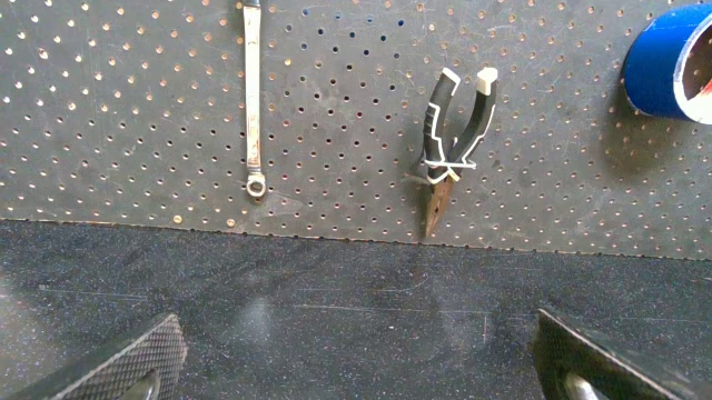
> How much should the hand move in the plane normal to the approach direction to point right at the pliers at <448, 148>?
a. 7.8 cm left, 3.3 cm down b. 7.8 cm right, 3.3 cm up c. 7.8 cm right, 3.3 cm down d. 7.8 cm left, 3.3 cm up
c.
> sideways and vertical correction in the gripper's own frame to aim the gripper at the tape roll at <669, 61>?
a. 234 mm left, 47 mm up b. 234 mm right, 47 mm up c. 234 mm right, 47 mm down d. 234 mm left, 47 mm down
b.
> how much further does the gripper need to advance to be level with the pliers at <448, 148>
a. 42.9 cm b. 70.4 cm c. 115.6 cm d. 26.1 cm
d.
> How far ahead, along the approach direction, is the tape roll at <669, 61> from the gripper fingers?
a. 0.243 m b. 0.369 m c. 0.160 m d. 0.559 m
a.
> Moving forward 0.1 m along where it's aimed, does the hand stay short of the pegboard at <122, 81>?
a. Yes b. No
a.
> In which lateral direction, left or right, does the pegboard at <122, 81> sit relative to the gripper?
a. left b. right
a.
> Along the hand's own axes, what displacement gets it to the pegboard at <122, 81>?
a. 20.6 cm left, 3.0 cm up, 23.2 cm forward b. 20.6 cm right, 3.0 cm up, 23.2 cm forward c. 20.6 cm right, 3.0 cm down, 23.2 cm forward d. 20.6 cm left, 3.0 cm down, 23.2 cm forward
a.
